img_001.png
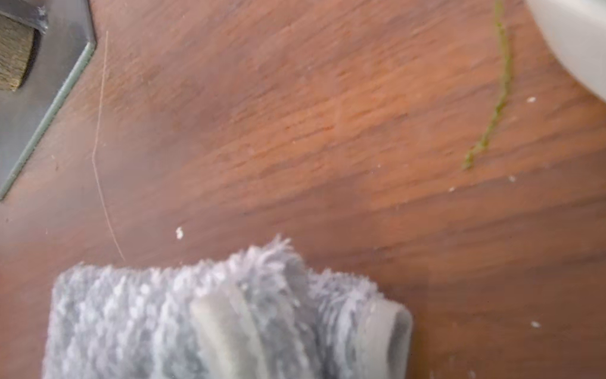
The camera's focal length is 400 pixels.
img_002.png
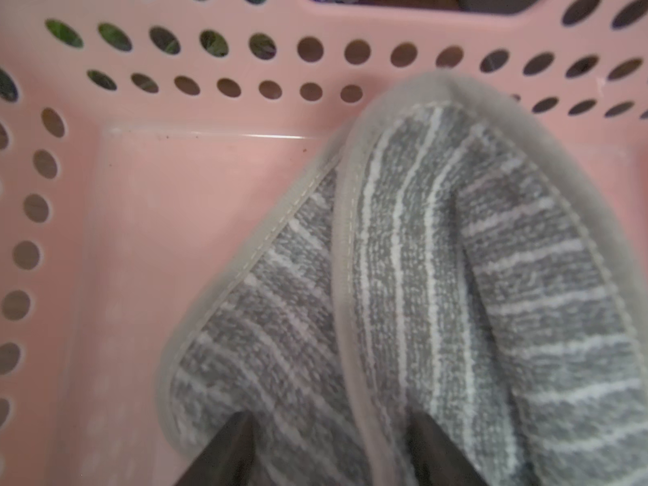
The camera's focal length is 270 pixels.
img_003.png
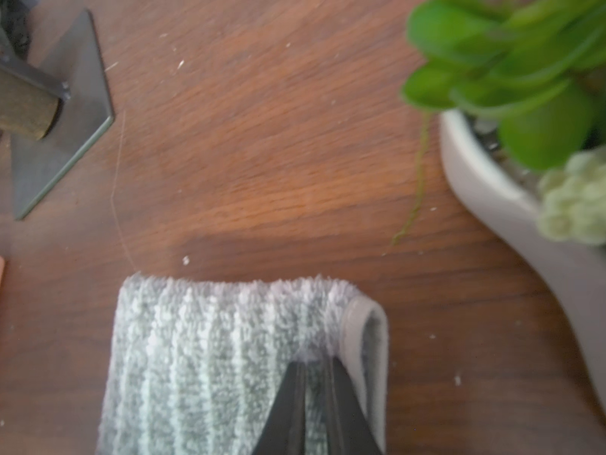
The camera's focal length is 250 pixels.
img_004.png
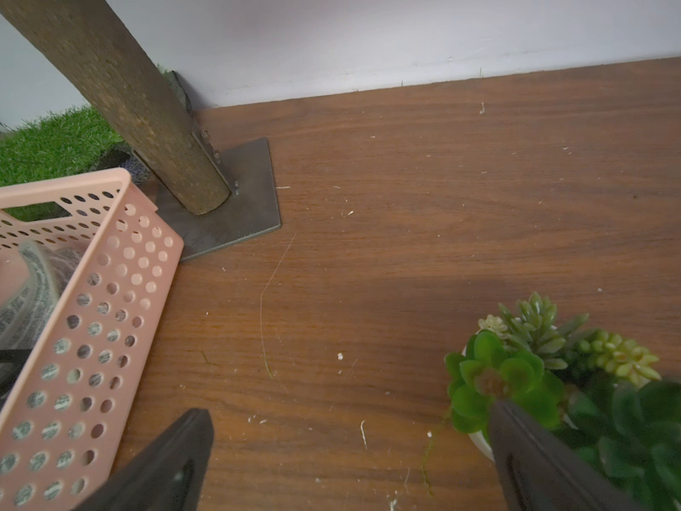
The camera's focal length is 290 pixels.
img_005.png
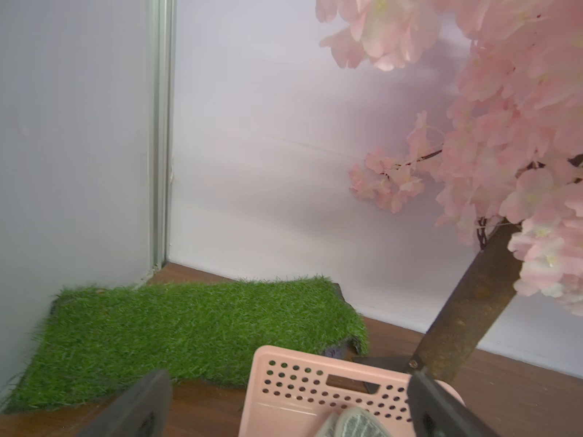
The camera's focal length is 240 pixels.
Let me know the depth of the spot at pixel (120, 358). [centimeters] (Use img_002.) approx. 10.9 cm
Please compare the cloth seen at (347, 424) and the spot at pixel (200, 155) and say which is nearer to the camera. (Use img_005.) the cloth seen at (347, 424)
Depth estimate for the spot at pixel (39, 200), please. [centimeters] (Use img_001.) approx. 27.8 cm
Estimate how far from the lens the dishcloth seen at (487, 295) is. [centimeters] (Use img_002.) approx. 9.1 cm
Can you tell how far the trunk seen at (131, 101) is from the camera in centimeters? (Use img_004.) approx. 22.3 cm
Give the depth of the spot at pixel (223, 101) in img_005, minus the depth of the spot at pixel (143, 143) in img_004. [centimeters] 20.0 cm
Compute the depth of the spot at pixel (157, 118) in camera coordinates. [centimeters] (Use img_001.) approx. 19.9 cm
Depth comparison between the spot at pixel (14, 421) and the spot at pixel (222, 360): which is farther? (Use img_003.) the spot at pixel (14, 421)
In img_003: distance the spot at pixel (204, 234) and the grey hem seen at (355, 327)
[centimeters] approx. 10.6 cm
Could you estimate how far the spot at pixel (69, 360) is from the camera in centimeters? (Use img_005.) approx. 28.4 cm
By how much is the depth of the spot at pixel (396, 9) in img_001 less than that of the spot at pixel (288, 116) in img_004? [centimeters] 28.0 cm
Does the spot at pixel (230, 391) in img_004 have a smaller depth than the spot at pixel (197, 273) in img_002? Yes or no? no
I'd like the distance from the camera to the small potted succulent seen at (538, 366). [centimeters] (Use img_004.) approx. 13.8 cm
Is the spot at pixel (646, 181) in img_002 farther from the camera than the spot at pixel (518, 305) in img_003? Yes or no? yes
